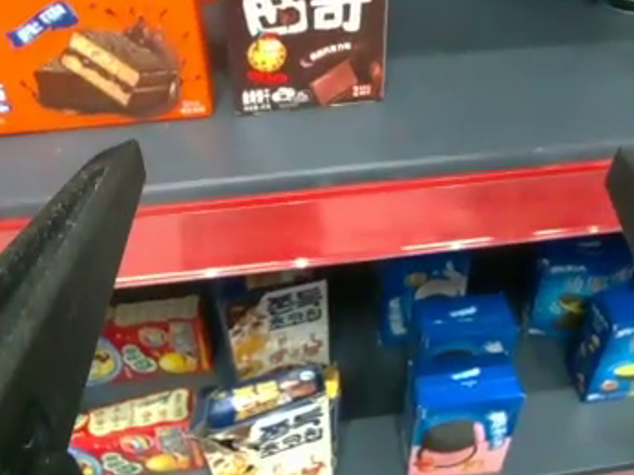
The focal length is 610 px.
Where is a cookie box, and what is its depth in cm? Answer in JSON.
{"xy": [265, 419], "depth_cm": 48.2}
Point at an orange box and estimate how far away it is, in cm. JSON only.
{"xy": [26, 33], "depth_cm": 30.9}
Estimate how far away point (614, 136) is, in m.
0.346
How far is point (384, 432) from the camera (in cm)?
63.6
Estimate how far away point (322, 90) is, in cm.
35.9
